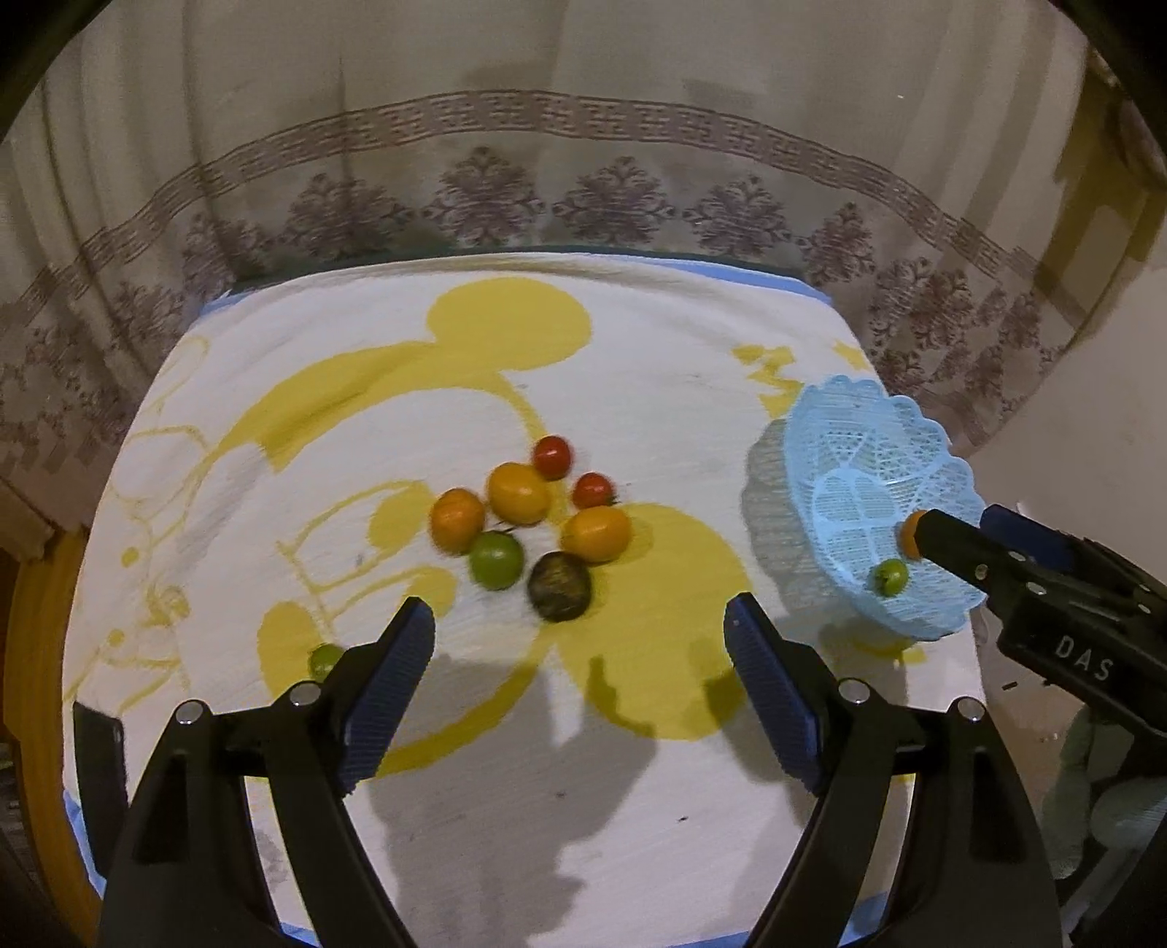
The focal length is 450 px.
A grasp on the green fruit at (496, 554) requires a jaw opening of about 3.2cm.
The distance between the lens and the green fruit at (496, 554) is 25.3cm.
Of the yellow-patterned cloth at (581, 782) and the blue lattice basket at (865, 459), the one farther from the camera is the blue lattice basket.
